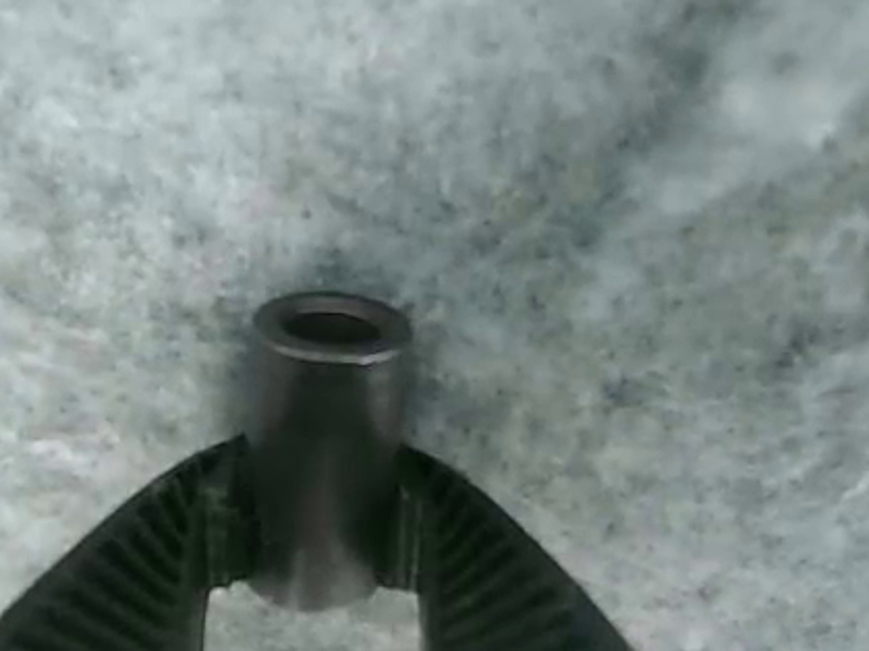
**Question:** How big is the dark sleeve at x=322, y=426 along its longest side in millimetres?
**Answer:** Approx. 39 millimetres

**Question:** I'm curious how wide the dark sleeve at x=322, y=426 is. (in millimetres)
**Answer:** Approx. 17 millimetres

